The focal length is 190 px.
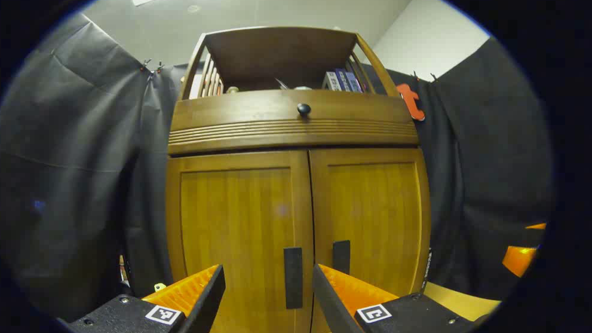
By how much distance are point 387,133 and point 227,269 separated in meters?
0.433

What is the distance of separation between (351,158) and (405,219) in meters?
0.181

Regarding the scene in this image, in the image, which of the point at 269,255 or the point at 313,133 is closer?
the point at 269,255

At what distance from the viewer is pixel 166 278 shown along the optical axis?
0.531 meters

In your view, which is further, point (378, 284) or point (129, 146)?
point (129, 146)

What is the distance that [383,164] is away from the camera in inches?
13.91

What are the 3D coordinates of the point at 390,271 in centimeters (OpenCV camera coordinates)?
(20.3, 22.9, 29.9)

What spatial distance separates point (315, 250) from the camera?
0.296 m

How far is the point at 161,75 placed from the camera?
2.484ft

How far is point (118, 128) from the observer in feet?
1.648

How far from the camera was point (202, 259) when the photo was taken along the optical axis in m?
0.264

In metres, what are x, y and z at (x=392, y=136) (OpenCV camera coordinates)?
(0.209, -0.075, 0.373)

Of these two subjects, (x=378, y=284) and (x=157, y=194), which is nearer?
(x=378, y=284)

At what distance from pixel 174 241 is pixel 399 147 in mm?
497

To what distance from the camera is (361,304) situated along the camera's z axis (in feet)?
0.255

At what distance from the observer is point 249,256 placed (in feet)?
0.913

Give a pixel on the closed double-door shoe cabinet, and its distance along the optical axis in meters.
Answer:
(298, 201), 0.314 meters

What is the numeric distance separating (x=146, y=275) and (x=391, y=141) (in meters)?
0.974
